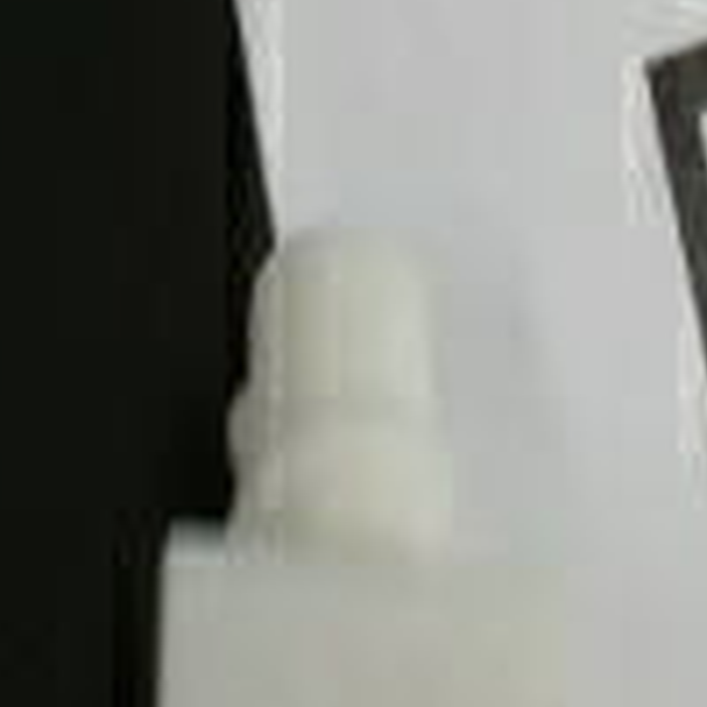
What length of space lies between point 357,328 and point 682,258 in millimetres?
52

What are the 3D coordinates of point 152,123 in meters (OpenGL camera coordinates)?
(-0.025, 0.016, -0.140)

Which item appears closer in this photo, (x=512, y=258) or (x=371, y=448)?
(x=371, y=448)

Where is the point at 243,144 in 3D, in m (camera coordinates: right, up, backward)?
(-0.014, 0.015, -0.141)

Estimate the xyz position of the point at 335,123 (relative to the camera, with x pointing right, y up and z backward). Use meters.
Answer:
(-0.002, 0.017, -0.144)

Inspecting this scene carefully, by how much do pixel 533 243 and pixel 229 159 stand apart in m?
0.039

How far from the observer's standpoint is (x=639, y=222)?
147 millimetres

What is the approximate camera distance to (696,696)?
13.6 cm

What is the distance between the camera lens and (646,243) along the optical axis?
0.146m

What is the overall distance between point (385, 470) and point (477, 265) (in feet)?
0.122

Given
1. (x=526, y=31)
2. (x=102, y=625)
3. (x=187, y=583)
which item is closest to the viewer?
(x=187, y=583)

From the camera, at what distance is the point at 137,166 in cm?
13.9

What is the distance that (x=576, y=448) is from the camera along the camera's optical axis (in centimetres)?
14.0

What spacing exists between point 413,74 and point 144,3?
3.5cm

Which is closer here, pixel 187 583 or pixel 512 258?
pixel 187 583

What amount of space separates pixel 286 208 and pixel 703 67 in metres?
0.058

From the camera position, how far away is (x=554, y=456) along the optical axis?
139mm

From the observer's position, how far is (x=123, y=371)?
0.134 metres

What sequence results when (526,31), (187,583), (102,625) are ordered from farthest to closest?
(526,31)
(102,625)
(187,583)

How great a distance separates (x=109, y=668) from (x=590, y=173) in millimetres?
71

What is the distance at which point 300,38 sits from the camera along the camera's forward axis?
0.476 feet

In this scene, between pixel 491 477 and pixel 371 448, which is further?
pixel 491 477

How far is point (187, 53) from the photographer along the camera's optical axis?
14.3cm
